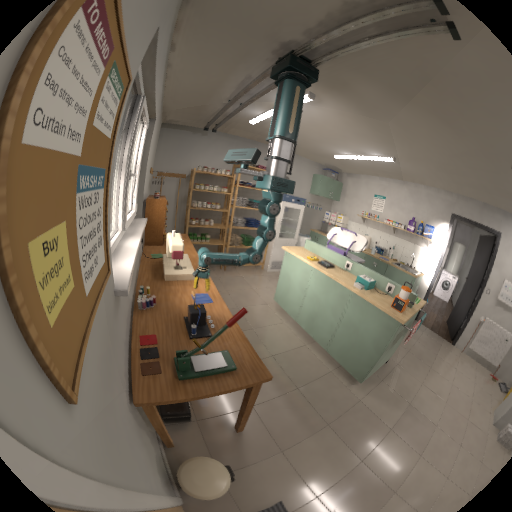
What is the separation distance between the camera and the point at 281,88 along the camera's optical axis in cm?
85.3

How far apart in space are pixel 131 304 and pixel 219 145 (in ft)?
9.957

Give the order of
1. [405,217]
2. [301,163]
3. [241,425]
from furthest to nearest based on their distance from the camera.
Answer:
[301,163] > [405,217] > [241,425]

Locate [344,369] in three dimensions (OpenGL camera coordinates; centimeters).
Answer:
(93.7, -120.2, -169.1)

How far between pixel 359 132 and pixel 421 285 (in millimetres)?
2926

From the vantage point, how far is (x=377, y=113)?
3.912 feet

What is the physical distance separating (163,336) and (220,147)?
126.90 inches

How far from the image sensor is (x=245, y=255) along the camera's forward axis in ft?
3.794

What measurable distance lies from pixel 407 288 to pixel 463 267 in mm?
6089

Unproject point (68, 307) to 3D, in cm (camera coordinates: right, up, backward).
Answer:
(-31.4, -8.6, -21.3)

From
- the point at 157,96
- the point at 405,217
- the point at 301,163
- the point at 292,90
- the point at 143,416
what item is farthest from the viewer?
the point at 301,163

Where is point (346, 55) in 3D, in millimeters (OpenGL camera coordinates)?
(540, 1197, -634)

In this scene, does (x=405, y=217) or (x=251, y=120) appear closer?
(x=251, y=120)

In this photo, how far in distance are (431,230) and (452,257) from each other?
12.236 ft

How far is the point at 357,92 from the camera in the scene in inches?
39.54

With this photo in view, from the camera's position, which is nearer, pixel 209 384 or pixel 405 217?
pixel 209 384

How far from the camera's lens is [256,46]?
733mm

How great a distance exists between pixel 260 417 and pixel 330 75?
8.426ft

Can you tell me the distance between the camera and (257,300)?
2820mm

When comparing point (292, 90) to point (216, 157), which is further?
point (216, 157)

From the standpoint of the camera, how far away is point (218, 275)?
132.60 inches

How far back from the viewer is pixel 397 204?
317.3 centimetres

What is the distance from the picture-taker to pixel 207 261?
105.2 cm
